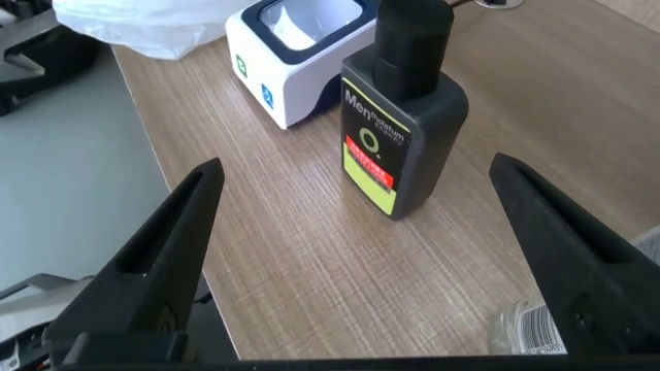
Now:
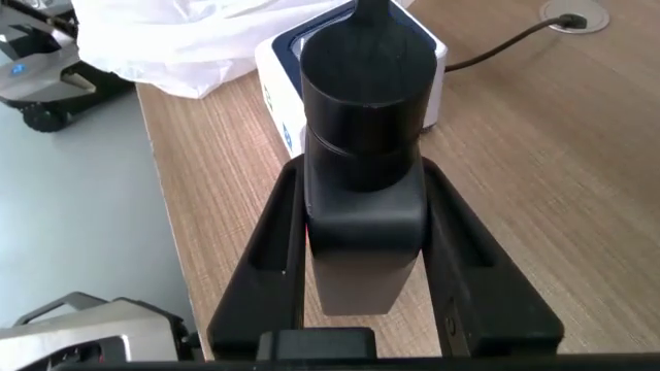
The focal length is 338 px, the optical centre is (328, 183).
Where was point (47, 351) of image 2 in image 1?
[13, 333]
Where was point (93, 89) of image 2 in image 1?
[42, 71]
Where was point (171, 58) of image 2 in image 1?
[148, 21]
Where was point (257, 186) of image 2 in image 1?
[233, 130]
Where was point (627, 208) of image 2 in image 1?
[526, 138]
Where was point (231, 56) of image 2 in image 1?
[205, 20]
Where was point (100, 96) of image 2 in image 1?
[51, 79]
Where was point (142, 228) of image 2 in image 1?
[106, 212]
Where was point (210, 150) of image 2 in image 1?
[190, 103]
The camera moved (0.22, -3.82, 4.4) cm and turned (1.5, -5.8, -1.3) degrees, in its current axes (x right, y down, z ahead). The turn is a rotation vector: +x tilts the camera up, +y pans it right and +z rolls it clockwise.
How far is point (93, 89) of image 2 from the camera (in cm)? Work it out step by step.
Same point in image 1: (42, 71)
Lens distortion: small
With the camera's turn undone = (42, 71) rotated by (-1.5, 5.8, 1.3) degrees = (100, 83)
Shift in x = 100 - 93 = 7 px, too small to triangulate
Depth ≈ 133.4 cm
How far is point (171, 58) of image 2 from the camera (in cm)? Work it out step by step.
Same point in image 1: (148, 21)
Lens distortion: small
With the camera's turn undone = (148, 21) rotated by (-1.5, 5.8, 1.3) degrees = (195, 35)
Shift in x = 195 - 171 = 24 px
Pixels from centre = 195 - 328 = -133 px
Depth = (focal length × move right - pixels from centre × move ahead) / shift = (338 × 0.22 - (-133) × 4.4) / 24 = (74.36 - (-585.2)) / 24 = 659.56 / 24 = 27.5 cm
